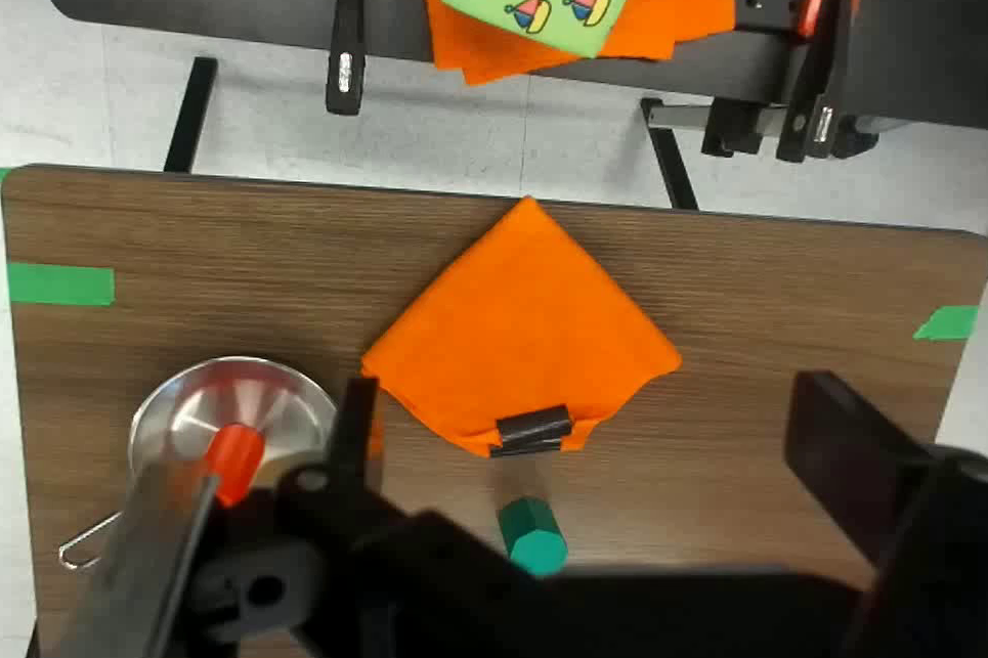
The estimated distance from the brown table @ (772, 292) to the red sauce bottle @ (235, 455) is 35.2 cm.
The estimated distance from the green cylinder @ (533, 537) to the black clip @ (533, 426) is 7.8 cm.
